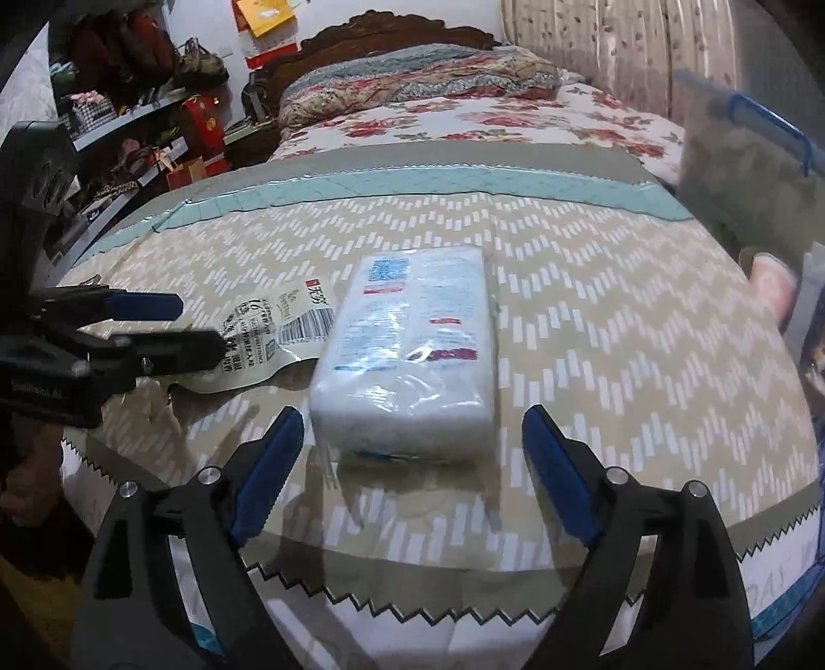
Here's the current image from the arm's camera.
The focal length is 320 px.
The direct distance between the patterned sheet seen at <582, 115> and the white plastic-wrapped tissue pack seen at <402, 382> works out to 48.7 in.
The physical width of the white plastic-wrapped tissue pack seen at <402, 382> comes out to 2.3 in.
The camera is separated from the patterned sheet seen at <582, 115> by 32.3 in.
